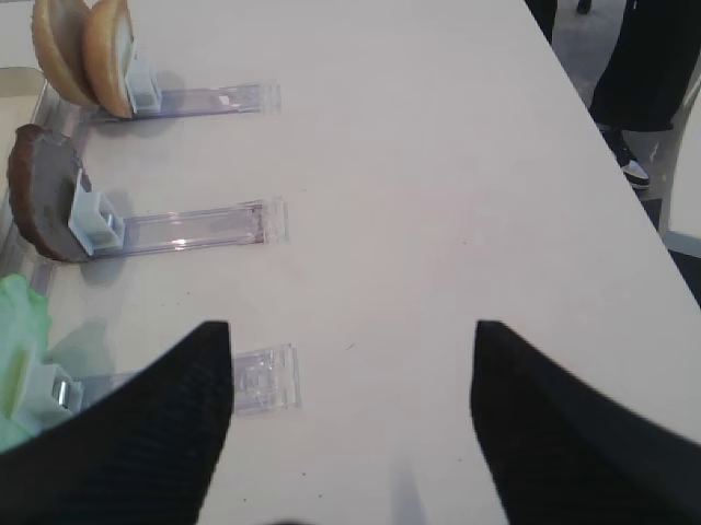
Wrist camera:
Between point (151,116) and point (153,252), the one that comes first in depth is point (153,252).
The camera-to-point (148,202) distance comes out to 418 millimetres.
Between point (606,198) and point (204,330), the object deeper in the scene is point (606,198).
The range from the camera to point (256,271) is 379 millimetres.
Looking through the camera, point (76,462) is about 66 millimetres away.
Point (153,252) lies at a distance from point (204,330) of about 301 millimetres.
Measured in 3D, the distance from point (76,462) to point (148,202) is 379 millimetres.
